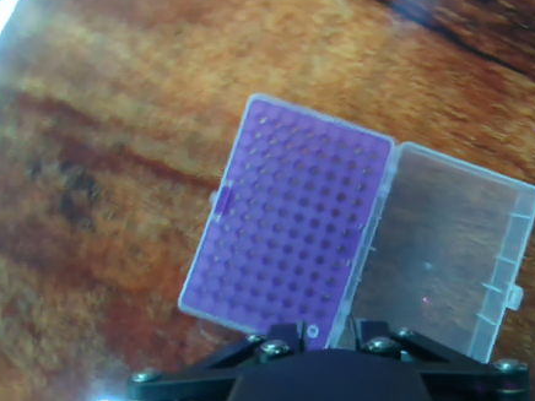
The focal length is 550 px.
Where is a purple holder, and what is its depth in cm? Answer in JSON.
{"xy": [277, 264], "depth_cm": 28.2}
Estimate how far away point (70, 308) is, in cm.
33.1
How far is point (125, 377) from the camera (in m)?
0.33
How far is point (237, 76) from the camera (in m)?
0.33
